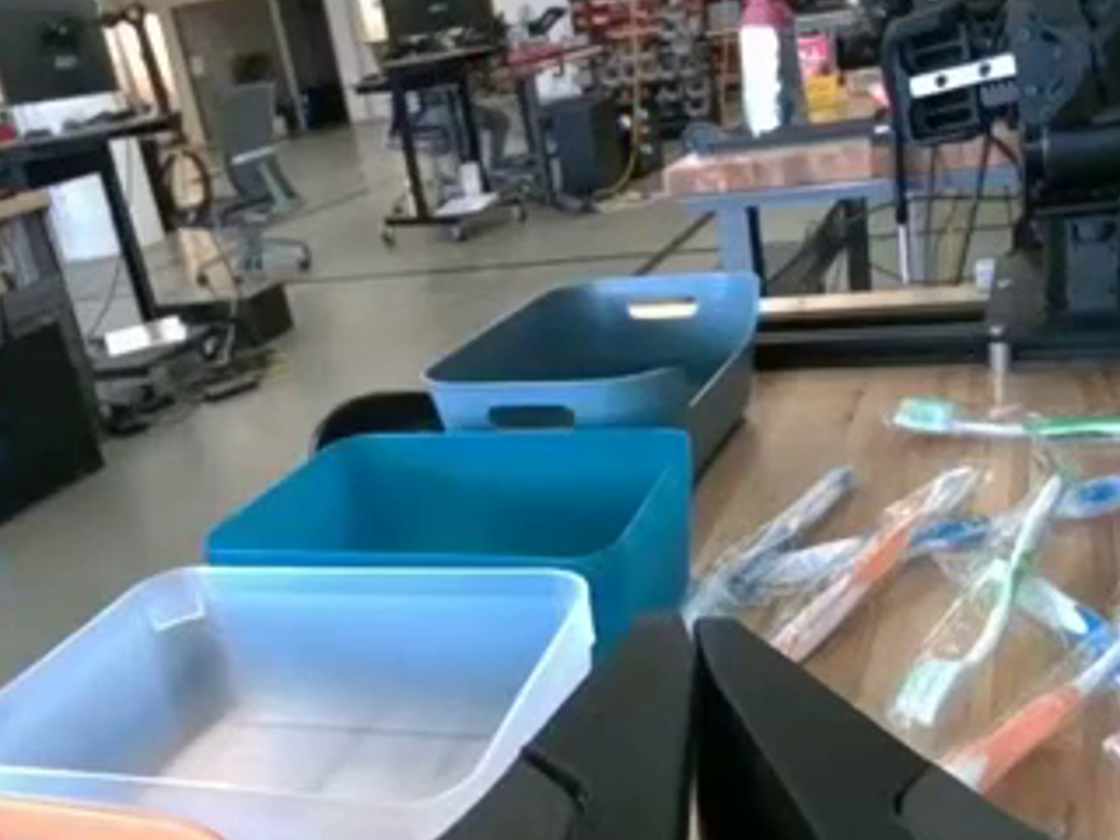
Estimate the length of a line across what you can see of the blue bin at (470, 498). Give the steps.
True span ≈ 20.3 cm
Opposite edges: (208, 544), (687, 544)
Span in the image = 687 - 208 = 479 px
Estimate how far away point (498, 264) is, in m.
5.013
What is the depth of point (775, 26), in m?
1.906
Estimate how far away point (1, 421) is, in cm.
337.9
